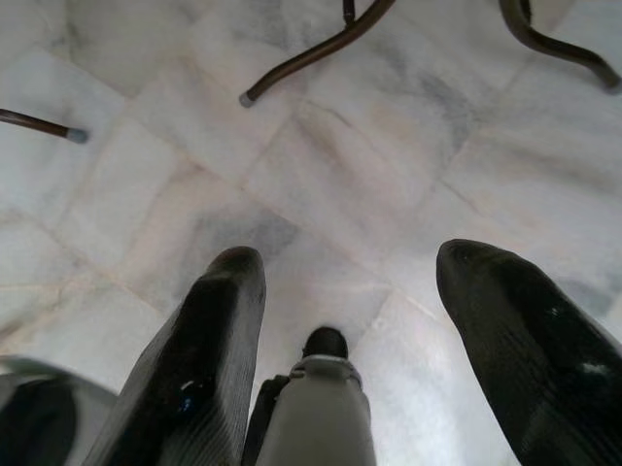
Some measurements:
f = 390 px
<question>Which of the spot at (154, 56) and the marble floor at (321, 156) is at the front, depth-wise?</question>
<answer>the marble floor at (321, 156)</answer>
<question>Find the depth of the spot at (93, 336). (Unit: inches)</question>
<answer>approx. 26.7 inches</answer>
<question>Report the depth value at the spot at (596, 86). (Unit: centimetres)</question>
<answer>approx. 65.7 centimetres</answer>
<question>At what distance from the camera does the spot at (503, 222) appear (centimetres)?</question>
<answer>approx. 63.7 centimetres</answer>
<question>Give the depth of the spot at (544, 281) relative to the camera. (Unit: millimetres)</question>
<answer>approx. 71 millimetres</answer>
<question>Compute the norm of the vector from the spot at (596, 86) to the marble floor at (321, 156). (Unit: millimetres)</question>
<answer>approx. 474 millimetres</answer>
